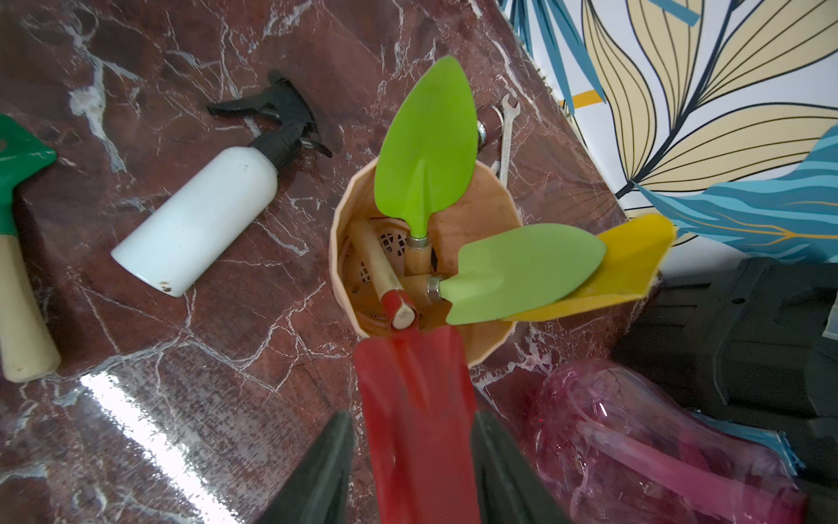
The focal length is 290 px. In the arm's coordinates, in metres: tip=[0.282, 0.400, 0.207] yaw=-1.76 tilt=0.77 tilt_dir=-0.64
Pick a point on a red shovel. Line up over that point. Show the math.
Red shovel: pixel (417, 408)
Spot straight below the gripper: (367, 389)
Offset right in the image ≈ 0.025 m
Offset up in the image ≈ -0.009 m
Image right, in the arm's axes = (cos(yaw), sin(yaw)) = (cos(-1.76), sin(-1.76)) = (-0.188, -0.982)
Image up, in the arm's axes = (-sin(yaw), cos(yaw)) = (0.982, -0.188)
Move = offset right × image right + offset up × image up = 0.025 × (-0.188, -0.982) + (-0.009) × (0.982, -0.188) = (-0.014, -0.023) m
Target = tip + move = (0.282, 0.400) + (-0.014, -0.023) = (0.268, 0.377) m
Distance to move = √((-0.014)² + (-0.023)²) = 0.027 m
Lined up to begin with (within 0.02 m)? 0.027 ≥ 0.02, so no
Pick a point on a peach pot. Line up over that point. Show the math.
Peach pot: pixel (490, 335)
Spot straight below the gripper: (367, 389)
Offset right in the image ≈ 0.084 m
Offset up in the image ≈ 0.024 m
Image right, in the arm's axes = (cos(yaw), sin(yaw)) = (cos(-1.76), sin(-1.76)) = (-0.188, -0.982)
Image up, in the arm's axes = (-sin(yaw), cos(yaw)) = (0.982, -0.188)
Move = offset right × image right + offset up × image up = 0.084 × (-0.188, -0.982) + 0.024 × (0.982, -0.188) = (0.008, -0.087) m
Target = tip + move = (0.282, 0.400) + (0.008, -0.087) = (0.290, 0.313) m
Distance to move = √(0.008² + (-0.087)²) = 0.087 m
Lined up to begin with (within 0.02 m)? 0.087 ≥ 0.02, so no
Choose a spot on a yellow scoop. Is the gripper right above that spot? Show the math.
Yellow scoop: pixel (631, 263)
Spot straight below the gripper: (367, 389)
Offset right in the image ≈ 0.107 m
Offset up in the image ≈ 0.056 m
Image right, in the arm's axes = (cos(yaw), sin(yaw)) = (cos(-1.76), sin(-1.76)) = (-0.188, -0.982)
Image up, in the arm's axes = (-sin(yaw), cos(yaw)) = (0.982, -0.188)
Move = offset right × image right + offset up × image up = 0.107 × (-0.188, -0.982) + 0.056 × (0.982, -0.188) = (0.035, -0.116) m
Target = tip + move = (0.282, 0.400) + (0.035, -0.116) = (0.317, 0.284) m
Distance to move = √(0.035² + (-0.116)²) = 0.121 m
Lined up (within 0.02 m)? 0.121 ≥ 0.02, so no
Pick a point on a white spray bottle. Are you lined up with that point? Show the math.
White spray bottle: pixel (195, 218)
Spot straight below the gripper: (367, 389)
Offset right in the image ≈ -0.106 m
Offset up in the image ≈ 0.097 m
Image right, in the arm's axes = (cos(yaw), sin(yaw)) = (cos(-1.76), sin(-1.76)) = (-0.188, -0.982)
Image up, in the arm's axes = (-sin(yaw), cos(yaw)) = (0.982, -0.188)
Move = offset right × image right + offset up × image up = -0.106 × (-0.188, -0.982) + 0.097 × (0.982, -0.188) = (0.115, 0.086) m
Target = tip + move = (0.282, 0.400) + (0.115, 0.086) = (0.397, 0.486) m
Distance to move = √(0.115² + 0.086²) = 0.144 m
Lined up (within 0.02 m)? 0.144 ≥ 0.02, so no
